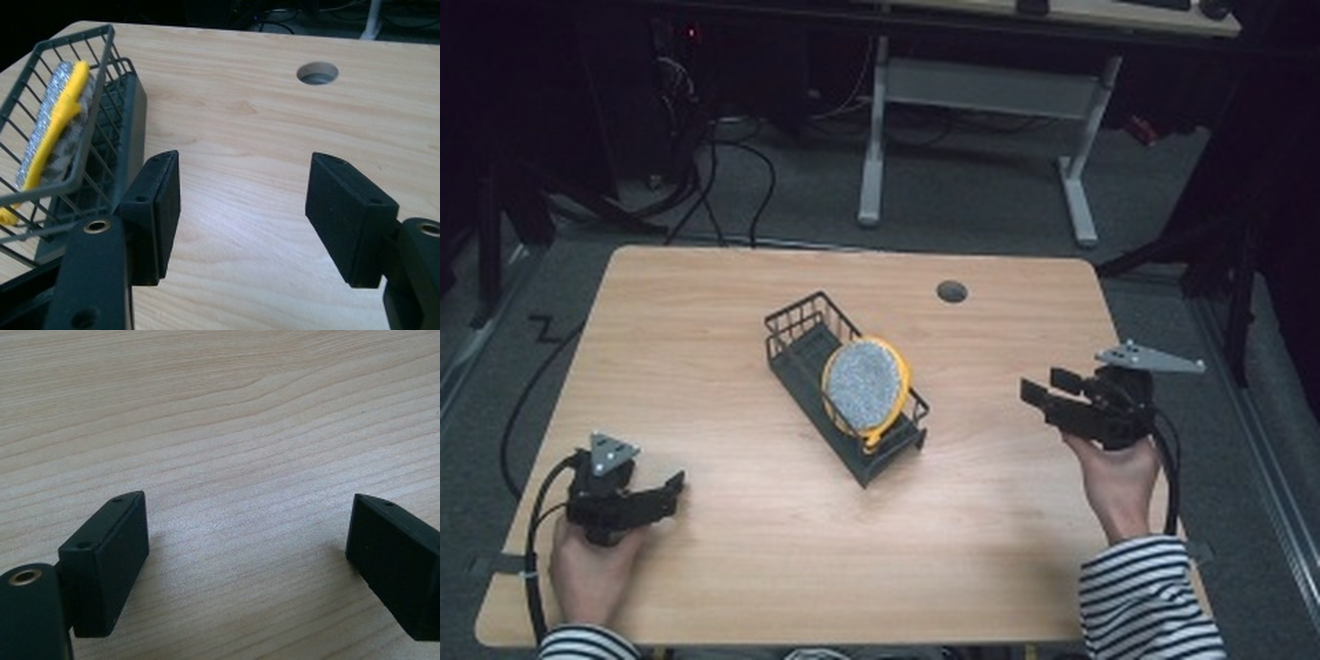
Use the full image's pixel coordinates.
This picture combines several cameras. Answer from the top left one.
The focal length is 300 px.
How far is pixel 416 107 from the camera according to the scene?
0.304m

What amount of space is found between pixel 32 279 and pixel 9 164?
38.3 centimetres

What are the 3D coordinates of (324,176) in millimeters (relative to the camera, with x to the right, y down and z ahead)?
(32, 4, 93)

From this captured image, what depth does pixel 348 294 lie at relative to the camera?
0.682 feet

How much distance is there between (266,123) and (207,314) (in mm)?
201

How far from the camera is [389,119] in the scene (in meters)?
0.302

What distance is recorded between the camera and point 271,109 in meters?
0.343

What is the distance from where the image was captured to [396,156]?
0.272 meters

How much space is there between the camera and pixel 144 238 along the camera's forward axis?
0.242ft

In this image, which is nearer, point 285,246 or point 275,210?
point 285,246

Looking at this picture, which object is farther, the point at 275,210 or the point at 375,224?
the point at 275,210

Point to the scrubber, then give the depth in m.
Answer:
(60, 120), 0.192 m

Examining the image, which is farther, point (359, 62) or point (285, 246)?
point (359, 62)

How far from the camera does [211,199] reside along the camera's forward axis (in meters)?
0.280

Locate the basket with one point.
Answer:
[32, 76]

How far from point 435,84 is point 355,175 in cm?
31.7

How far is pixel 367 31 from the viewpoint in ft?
4.904

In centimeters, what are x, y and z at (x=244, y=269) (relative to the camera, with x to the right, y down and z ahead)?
(1.9, 8.1, 23.4)

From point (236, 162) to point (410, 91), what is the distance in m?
0.205
